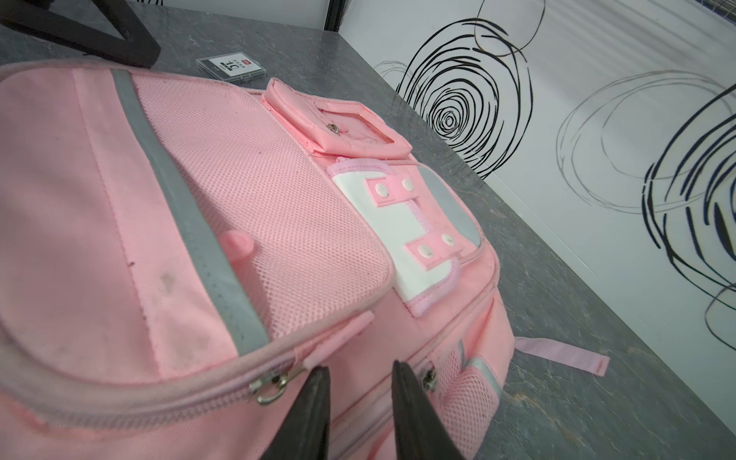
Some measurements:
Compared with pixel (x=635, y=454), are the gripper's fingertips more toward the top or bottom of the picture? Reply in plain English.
The gripper's fingertips are closer to the top edge than pixel (x=635, y=454).
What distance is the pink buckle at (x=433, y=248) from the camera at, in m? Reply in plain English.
I'd estimate 0.199 metres.
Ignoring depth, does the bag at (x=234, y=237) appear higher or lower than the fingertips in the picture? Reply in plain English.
In the picture, the bag at (x=234, y=237) appears higher than the fingertips.
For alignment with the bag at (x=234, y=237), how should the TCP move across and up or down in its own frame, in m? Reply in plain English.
It's 0.057 metres left and 0.030 metres up in the gripper's frame.
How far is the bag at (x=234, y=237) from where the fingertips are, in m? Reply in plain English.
About 0.078 metres straight-line.
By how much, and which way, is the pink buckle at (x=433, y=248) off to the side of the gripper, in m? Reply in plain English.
0.060 metres right, roughly.
